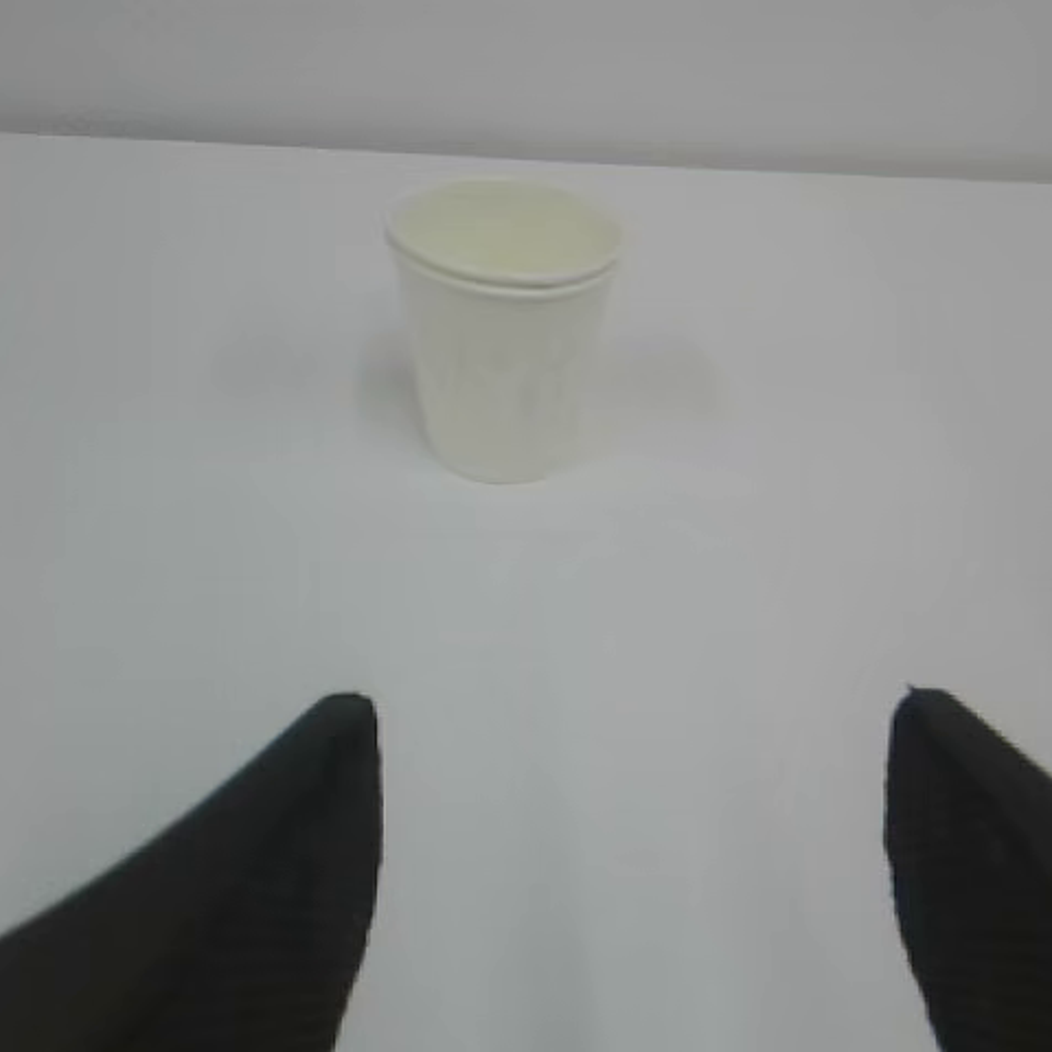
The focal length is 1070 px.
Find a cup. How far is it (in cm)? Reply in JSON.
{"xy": [511, 286], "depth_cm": 32.3}
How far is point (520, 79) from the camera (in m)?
0.584
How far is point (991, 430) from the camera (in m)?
0.443
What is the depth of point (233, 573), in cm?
33.2
